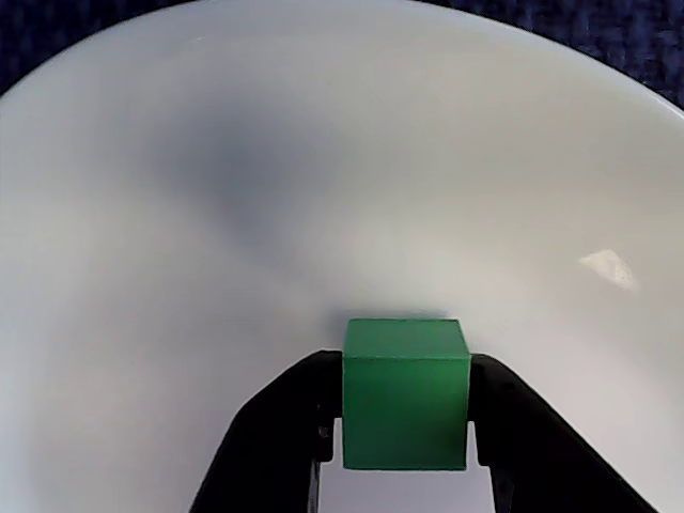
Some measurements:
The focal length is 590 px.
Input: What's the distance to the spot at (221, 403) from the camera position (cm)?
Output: 13.8 centimetres, roughly.
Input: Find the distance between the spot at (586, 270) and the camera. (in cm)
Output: It's 11.6 centimetres away.
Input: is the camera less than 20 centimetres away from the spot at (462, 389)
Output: yes
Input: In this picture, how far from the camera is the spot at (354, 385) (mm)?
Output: The spot at (354, 385) sits about 105 millimetres away.
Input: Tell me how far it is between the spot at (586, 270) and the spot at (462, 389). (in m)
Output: It comes to 0.037 metres.
